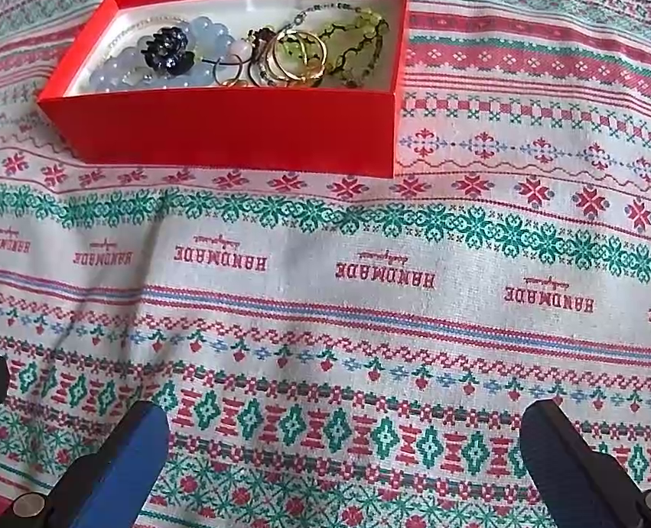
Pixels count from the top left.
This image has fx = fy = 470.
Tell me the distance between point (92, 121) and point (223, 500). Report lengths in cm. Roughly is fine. 19
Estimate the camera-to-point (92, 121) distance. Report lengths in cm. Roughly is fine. 21
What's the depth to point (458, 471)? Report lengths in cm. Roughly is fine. 16
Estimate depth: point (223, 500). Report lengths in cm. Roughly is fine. 16
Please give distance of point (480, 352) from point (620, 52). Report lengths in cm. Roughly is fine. 22
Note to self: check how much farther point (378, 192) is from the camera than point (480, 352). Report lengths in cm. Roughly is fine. 3
